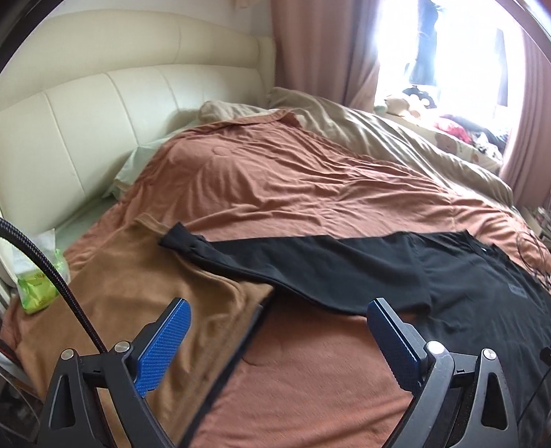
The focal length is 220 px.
Check which of the spot at (115,296) and the spot at (425,148) is farther from the camera. Tell me briefly.
I'd go with the spot at (425,148).
Farther one, the spot at (408,371) or the spot at (305,161)? Tell me briefly.
The spot at (305,161) is farther.
Tell me the distance from the viewpoint to the spot at (119,179). Tell me briefly.
Depth: 47.2 cm.
I want to know how far the spot at (103,313) is from the camera. Tell me briefly.
About 18.9 cm from the camera.
